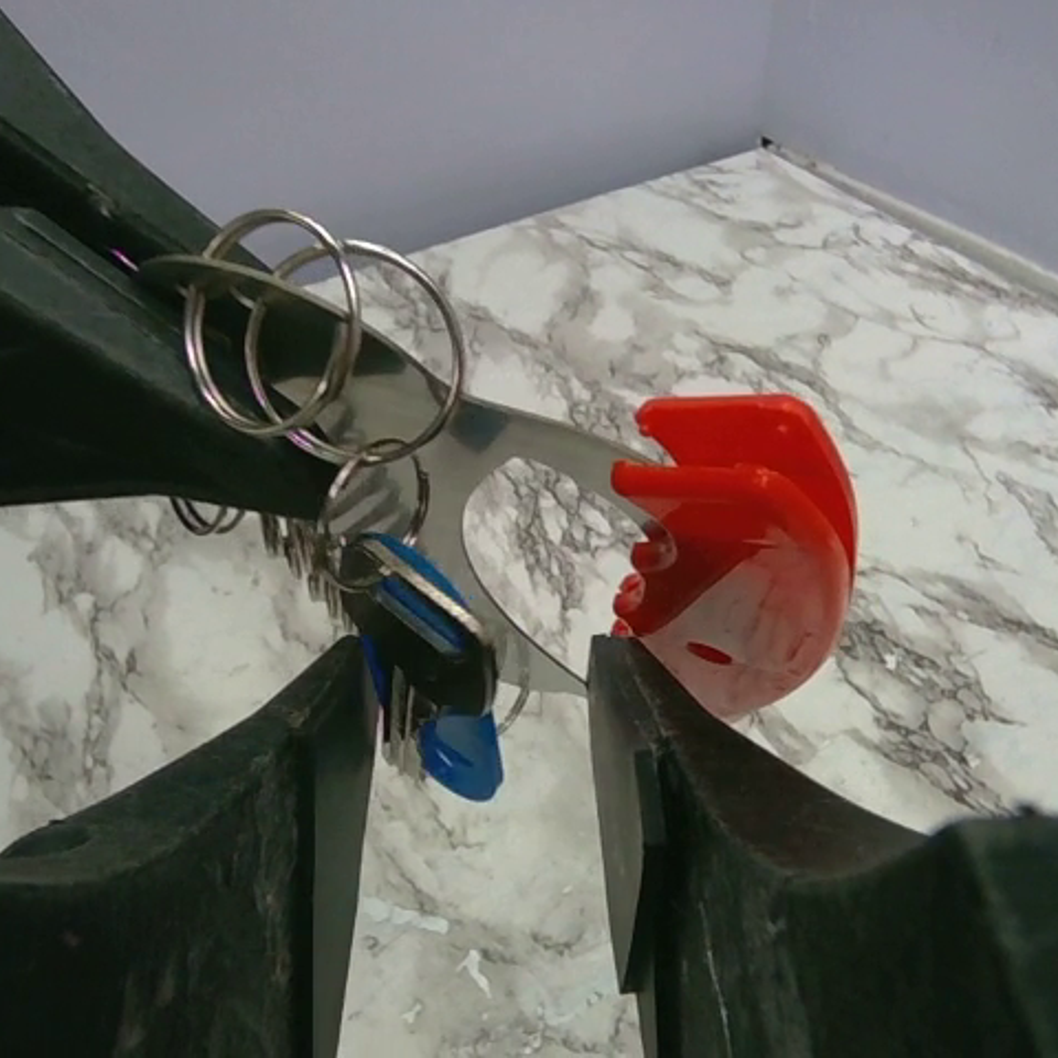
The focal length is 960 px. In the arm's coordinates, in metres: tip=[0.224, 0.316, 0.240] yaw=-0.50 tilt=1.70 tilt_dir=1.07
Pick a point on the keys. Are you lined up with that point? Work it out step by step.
Keys: at (422, 657)
Where the gripper would land if it went straight down: (485, 653)
Gap right in the image ≈ -0.007 m
Gap up in the image ≈ -0.014 m
Image right, in the arm's axes = (cos(yaw), sin(yaw)) = (cos(-0.50), sin(-0.50)) = (0.878, -0.479)
Image up, in the arm's axes = (-sin(yaw), cos(yaw)) = (0.479, 0.878)
Move = gap right × image right + gap up × image up = -0.007 × (0.878, -0.479) + (-0.014) × (0.479, 0.878) = (-0.013, -0.009) m
New position = tip + move = (0.224, 0.316) + (-0.013, -0.009) = (0.211, 0.307) m
Distance to move = √((-0.013)² + (-0.009)²) = 0.016 m
Lined up (within 0.02 m)? 0.016 < 0.02, so yes
